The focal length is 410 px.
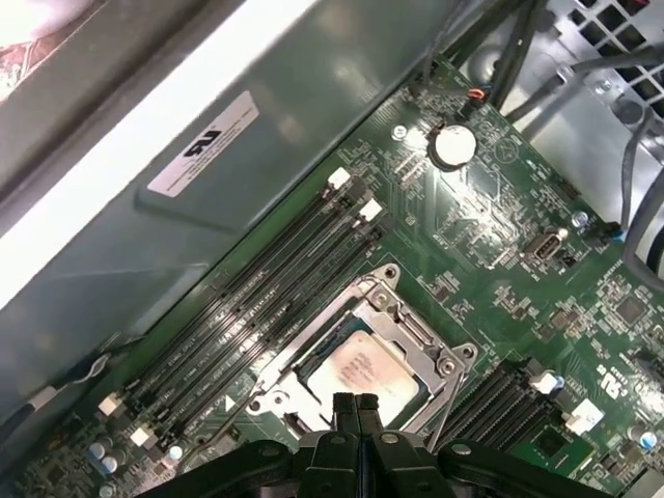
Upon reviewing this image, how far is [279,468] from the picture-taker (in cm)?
10.2

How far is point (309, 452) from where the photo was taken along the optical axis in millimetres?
112

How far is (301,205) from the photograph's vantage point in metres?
0.203

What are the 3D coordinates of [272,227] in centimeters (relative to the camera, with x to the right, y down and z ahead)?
(-2.8, -1.3, 20.3)

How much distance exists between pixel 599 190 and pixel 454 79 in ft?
0.325

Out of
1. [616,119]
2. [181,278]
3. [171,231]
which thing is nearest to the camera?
[171,231]

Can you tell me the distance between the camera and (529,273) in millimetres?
206

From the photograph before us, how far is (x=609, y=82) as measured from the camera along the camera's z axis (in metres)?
0.216

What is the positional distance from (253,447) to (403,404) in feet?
0.354

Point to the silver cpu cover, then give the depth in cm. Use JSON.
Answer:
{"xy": [416, 323], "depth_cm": 19.9}

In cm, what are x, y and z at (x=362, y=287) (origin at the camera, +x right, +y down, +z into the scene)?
(1.6, 1.7, 20.2)

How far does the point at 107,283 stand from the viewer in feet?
0.385

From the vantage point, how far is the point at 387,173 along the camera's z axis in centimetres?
20.5

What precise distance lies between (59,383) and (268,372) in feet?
0.290

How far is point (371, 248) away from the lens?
20.5cm

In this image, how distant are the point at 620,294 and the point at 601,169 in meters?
0.067

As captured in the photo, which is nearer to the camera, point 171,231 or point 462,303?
point 171,231

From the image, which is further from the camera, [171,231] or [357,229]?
[357,229]
